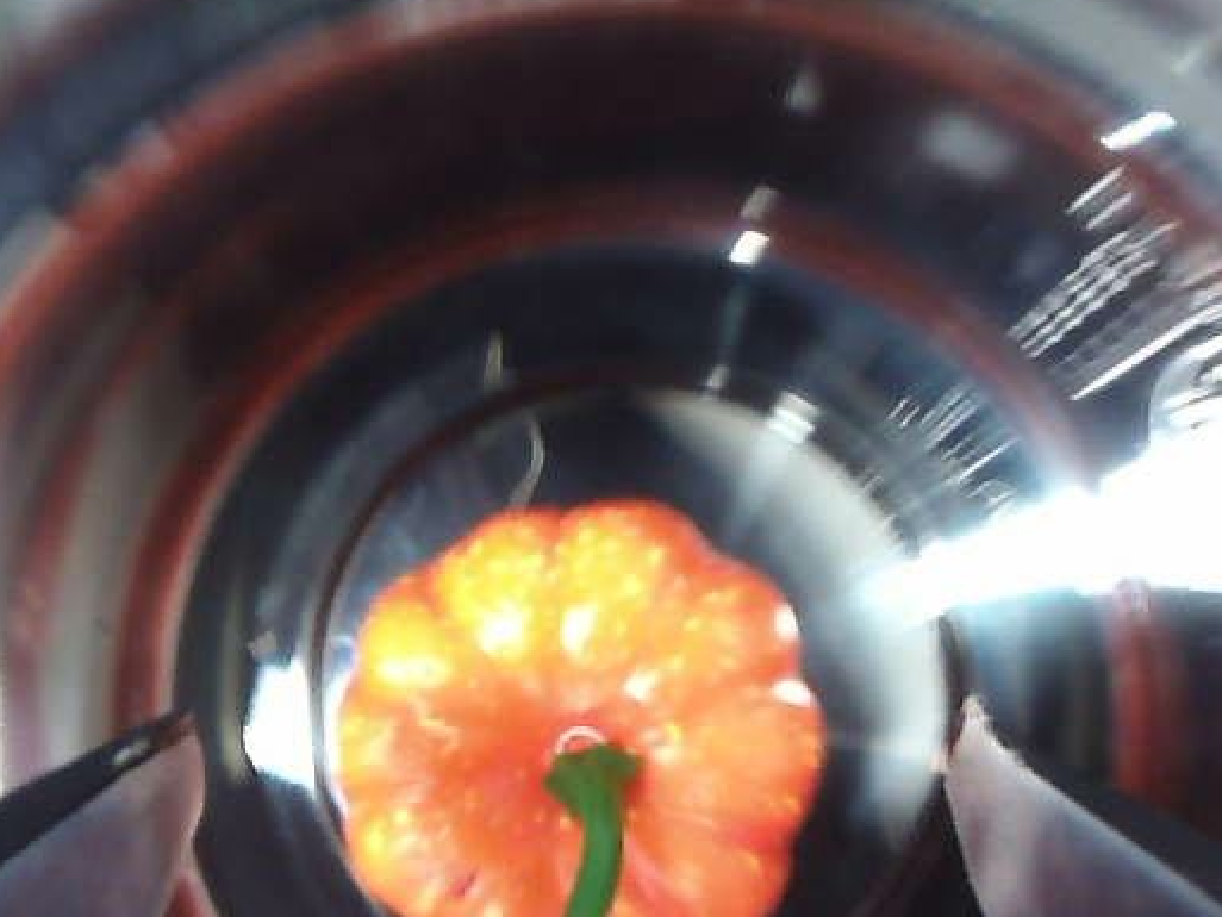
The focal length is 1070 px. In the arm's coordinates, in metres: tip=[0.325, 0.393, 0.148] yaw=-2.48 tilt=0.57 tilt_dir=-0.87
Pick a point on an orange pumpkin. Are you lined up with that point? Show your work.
Orange pumpkin: at (577, 660)
Spot straight below the gripper: (579, 741)
Gap right in the picture: about 0.000 m
Gap up in the picture: about 0.011 m
Picture right, in the arm's axes = (cos(yaw), sin(yaw)) = (cos(-2.48), sin(-2.48)) = (-0.789, -0.614)
Picture up, in the arm's axes = (-sin(yaw), cos(yaw)) = (0.614, -0.789)
Move = gap right * picture right + gap up * picture up = 0.000 * (-0.789, -0.614) + 0.011 * (0.614, -0.789) = (0.007, -0.009) m
Goal = tip + move = (0.325, 0.393) + (0.007, -0.009) = (0.332, 0.384) m
Distance to move = sqrt(0.007^2 + (-0.009)^2) = 0.011 m
Lined up (within 0.02 m)? 0.011 < 0.02, so yes
